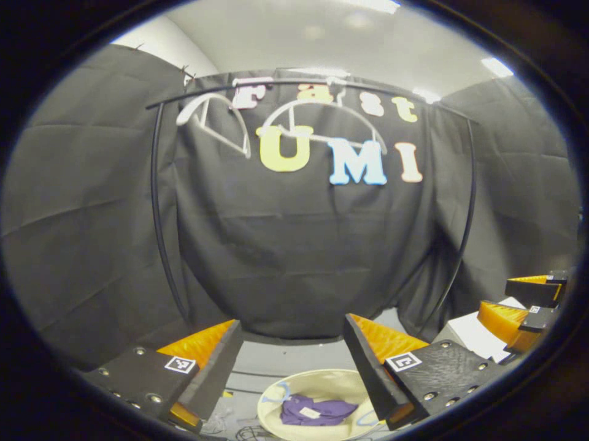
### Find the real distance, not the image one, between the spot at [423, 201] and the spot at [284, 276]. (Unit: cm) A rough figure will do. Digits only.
106

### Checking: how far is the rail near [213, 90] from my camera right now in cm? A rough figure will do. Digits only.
32

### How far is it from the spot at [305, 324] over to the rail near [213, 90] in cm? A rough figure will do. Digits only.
127

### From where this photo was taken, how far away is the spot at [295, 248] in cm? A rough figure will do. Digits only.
100

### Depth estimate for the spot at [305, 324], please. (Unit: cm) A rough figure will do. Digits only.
102

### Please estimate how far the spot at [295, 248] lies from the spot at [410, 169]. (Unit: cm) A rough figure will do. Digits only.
94

